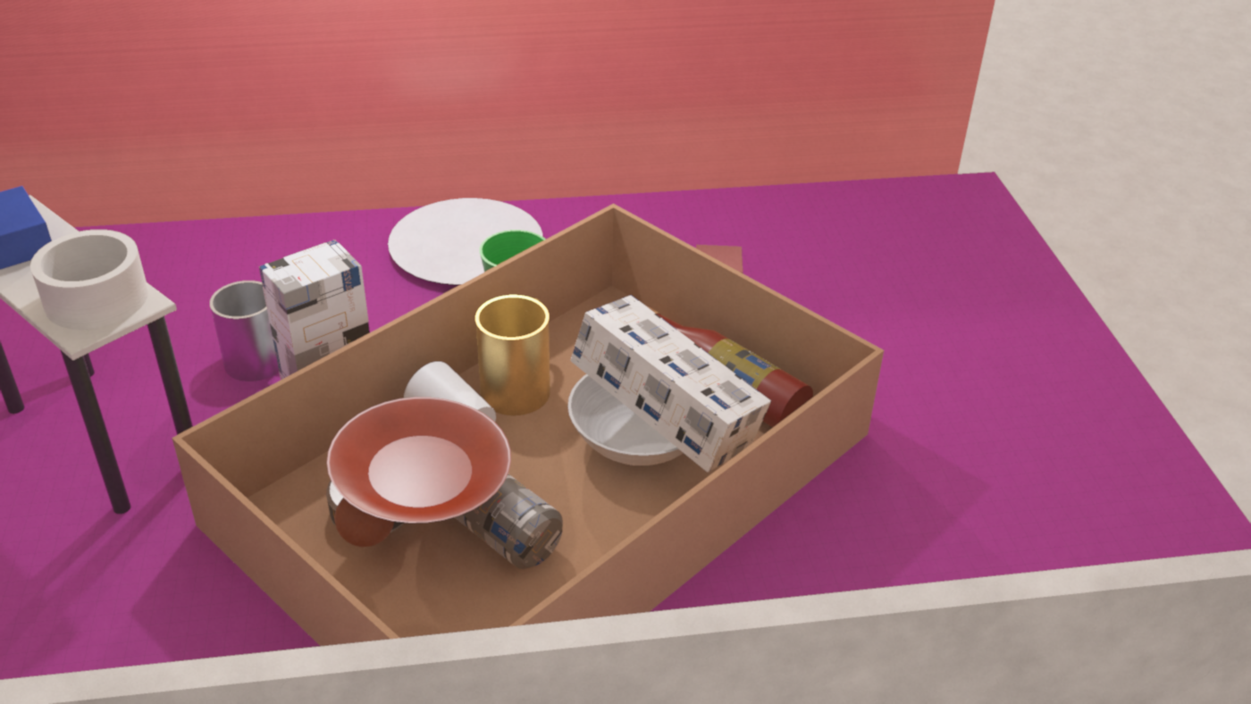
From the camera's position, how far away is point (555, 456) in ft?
4.47

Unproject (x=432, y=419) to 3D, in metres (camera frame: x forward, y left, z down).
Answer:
(1.274, 0.194, 0.068)

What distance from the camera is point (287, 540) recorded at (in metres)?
1.10

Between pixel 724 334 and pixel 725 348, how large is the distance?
0.08 m

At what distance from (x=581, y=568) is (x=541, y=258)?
1.329 feet

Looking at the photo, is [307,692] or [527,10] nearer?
[307,692]

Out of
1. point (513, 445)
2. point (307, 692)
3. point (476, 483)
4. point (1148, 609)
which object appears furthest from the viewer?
point (513, 445)

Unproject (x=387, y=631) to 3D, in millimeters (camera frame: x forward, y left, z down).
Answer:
(1029, 194, 228)

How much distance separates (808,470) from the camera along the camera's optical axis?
4.360 feet

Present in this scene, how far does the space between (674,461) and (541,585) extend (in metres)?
0.22

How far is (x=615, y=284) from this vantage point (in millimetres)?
1604

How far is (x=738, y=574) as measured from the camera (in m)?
1.24

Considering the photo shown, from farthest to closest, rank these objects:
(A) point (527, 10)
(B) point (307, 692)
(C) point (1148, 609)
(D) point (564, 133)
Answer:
(D) point (564, 133) → (A) point (527, 10) → (C) point (1148, 609) → (B) point (307, 692)

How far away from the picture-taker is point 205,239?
1.67m

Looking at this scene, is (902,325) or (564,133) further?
(564,133)

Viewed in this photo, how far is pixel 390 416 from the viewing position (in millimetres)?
1267

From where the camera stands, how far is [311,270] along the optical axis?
1.32m

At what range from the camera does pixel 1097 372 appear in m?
1.50

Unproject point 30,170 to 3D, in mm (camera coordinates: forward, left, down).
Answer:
(1781, 839, -257)

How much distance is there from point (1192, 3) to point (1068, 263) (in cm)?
194.6

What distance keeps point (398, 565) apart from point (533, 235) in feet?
1.57

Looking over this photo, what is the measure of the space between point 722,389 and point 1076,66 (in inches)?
134.85

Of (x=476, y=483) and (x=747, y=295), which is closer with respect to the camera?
(x=476, y=483)
